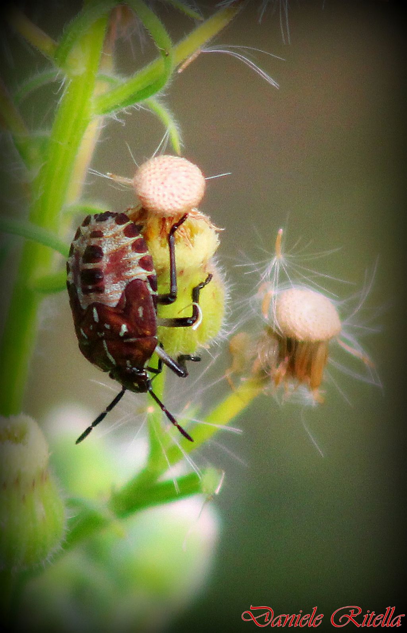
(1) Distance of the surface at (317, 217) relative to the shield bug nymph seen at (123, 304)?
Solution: 2.1 centimeters
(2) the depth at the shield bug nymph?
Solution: 3.9 centimeters
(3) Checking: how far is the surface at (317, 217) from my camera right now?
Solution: 5.4 centimeters
